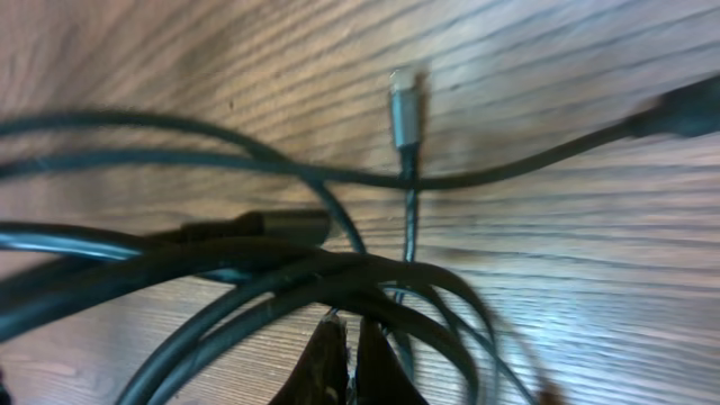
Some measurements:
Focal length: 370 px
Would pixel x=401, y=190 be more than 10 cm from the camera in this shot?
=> yes
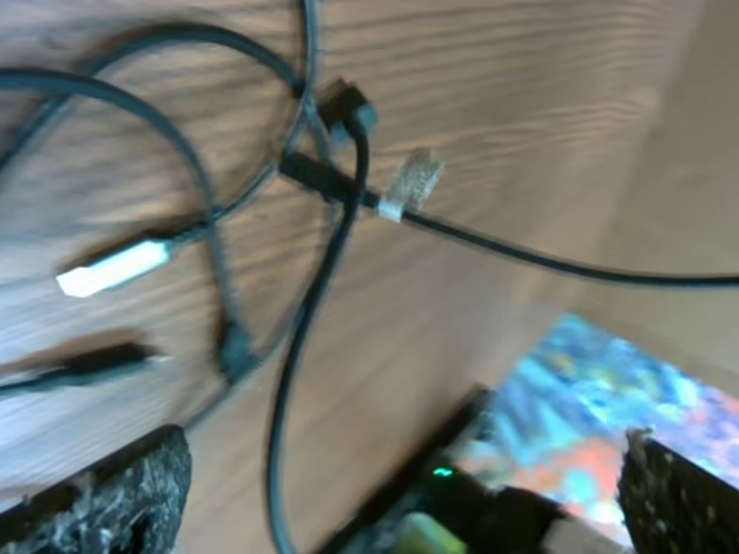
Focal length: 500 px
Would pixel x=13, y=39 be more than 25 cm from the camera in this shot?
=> no
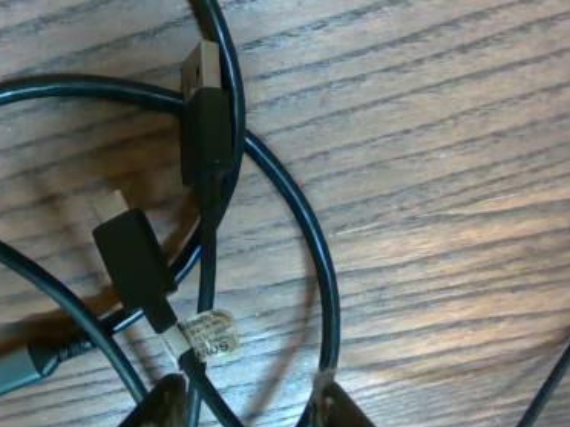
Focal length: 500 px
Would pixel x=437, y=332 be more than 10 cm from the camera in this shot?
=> yes
